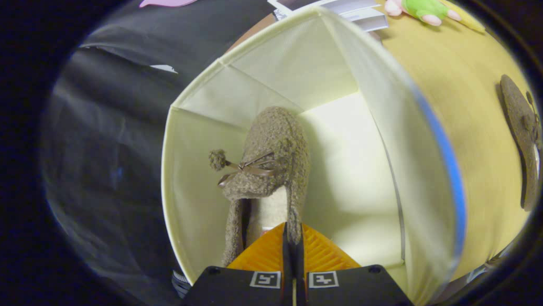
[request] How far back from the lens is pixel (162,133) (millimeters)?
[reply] Pixel (162,133) sits about 578 mm away.
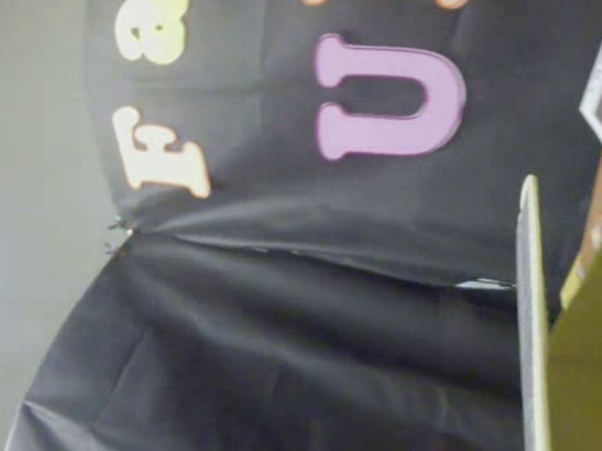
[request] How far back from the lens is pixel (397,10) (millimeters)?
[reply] Pixel (397,10) sits about 782 mm away.
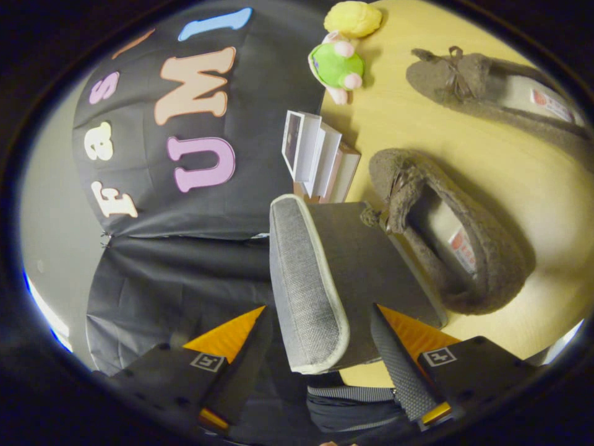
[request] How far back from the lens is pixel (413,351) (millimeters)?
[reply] Pixel (413,351) sits about 67 mm away.
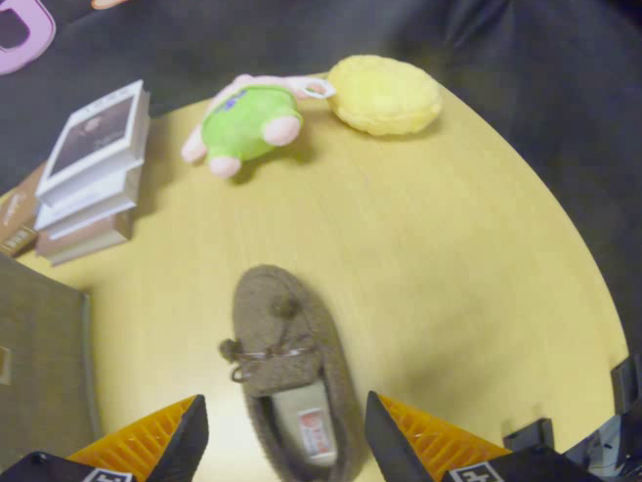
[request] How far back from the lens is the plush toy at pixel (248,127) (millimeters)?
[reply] The plush toy at pixel (248,127) sits about 370 mm away.
